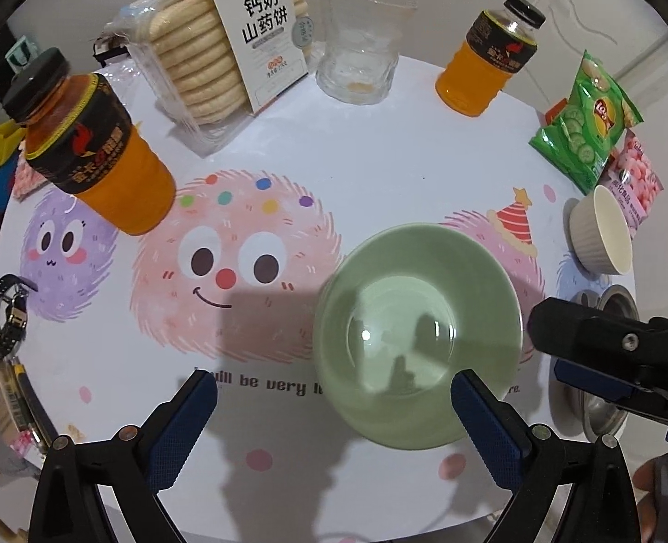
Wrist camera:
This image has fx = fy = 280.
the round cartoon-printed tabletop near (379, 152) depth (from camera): 24 centimetres
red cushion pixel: not in this picture
